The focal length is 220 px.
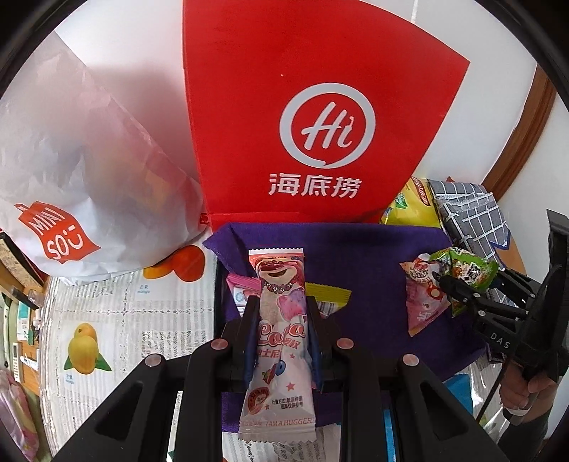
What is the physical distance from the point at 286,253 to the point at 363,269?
0.159m

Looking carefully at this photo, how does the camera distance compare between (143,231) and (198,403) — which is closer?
(198,403)

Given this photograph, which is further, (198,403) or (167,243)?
(167,243)

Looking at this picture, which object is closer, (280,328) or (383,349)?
(280,328)

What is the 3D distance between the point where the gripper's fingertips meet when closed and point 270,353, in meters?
0.047

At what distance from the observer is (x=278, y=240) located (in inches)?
9.96

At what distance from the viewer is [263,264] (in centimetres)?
12.6

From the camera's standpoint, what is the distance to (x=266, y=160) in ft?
0.596

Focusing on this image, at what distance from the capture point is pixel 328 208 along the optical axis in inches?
9.44

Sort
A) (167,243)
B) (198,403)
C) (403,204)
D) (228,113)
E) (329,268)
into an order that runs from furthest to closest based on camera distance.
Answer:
(403,204) → (329,268) → (167,243) → (228,113) → (198,403)

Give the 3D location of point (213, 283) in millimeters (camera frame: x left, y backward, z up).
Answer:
(76, -236, -41)

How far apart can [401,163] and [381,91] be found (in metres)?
0.087

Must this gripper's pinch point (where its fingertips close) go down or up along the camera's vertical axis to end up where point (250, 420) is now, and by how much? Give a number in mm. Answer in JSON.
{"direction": "down", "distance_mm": 32}

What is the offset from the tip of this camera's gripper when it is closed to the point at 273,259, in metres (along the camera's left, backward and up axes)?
(0.004, -0.001, 0.027)

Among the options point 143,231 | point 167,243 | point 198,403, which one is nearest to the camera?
point 198,403

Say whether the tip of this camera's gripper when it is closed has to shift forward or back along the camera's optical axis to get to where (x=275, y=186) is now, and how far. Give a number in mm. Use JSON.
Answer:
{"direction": "forward", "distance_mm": 78}

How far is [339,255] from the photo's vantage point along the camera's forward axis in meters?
0.266

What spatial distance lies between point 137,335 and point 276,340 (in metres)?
0.189

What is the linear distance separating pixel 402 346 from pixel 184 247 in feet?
0.959

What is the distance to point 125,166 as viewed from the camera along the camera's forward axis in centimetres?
14.0

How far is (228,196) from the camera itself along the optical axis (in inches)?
8.32

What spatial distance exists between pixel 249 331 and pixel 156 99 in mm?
265

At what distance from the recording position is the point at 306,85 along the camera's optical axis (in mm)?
125

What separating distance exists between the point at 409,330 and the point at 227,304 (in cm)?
20.9

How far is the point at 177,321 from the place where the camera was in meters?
0.204

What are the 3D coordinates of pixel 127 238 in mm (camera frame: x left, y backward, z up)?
(146, -172, 8)

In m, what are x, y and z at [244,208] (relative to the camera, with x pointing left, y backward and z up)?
(0.038, -0.229, 0.041)
